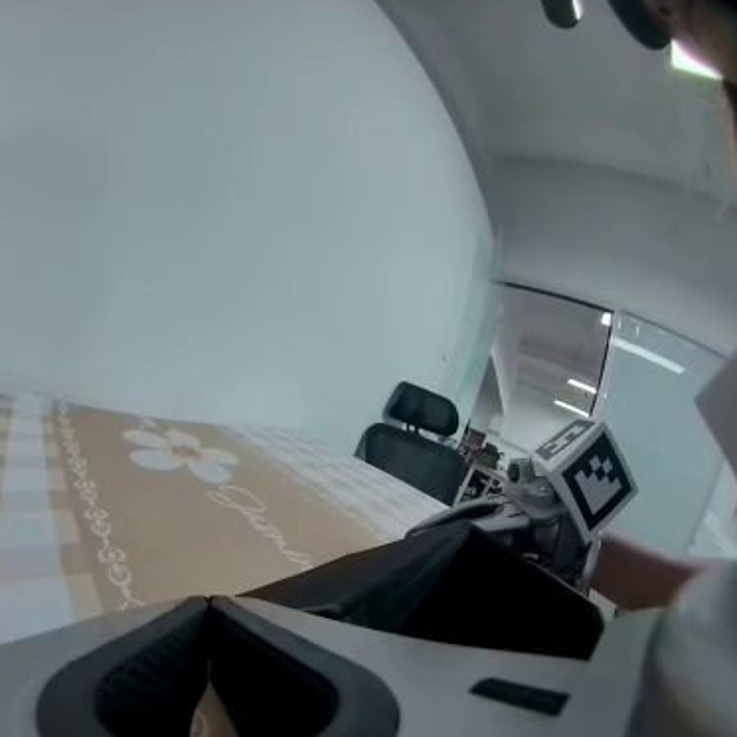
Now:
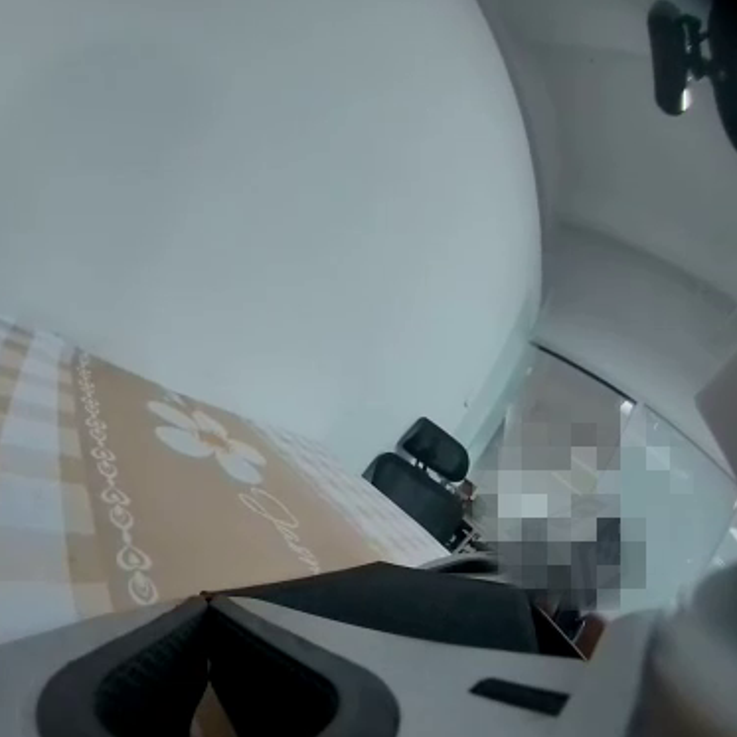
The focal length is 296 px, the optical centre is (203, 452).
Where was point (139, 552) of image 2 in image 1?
[115, 549]
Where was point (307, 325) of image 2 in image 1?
[257, 327]
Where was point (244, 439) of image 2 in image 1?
[216, 445]
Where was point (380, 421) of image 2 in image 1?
[358, 396]
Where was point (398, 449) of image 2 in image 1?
[385, 418]
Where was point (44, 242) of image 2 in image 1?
[5, 317]
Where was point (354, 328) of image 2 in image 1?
[305, 318]
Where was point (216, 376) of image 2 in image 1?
[184, 394]
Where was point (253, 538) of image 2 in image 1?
[219, 526]
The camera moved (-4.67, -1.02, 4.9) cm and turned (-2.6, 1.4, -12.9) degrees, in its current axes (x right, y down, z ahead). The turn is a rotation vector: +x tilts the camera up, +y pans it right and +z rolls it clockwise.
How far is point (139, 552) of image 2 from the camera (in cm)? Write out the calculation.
In image 1: (115, 549)
Lens distortion: small
Corrected for the turn = (115, 549) rotated by (2.6, -1.4, 12.9) degrees = (90, 513)
Parallax in x = 90 - 139 = -49 px
Pixels from centre = 90 - 203 = -113 px
Depth = (focal length * move right - pixels from centre * move ahead) / parallax = (296 * (-4.67) - (-113) * 4.9) / (-49) = (-1382.32 - (-553.7)) / (-49) = -828.62 / (-49) = 16.9 cm
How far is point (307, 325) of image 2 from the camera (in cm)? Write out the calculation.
In image 1: (257, 327)
Lens distortion: too large to triangulate
Depth ~ 55.5 cm
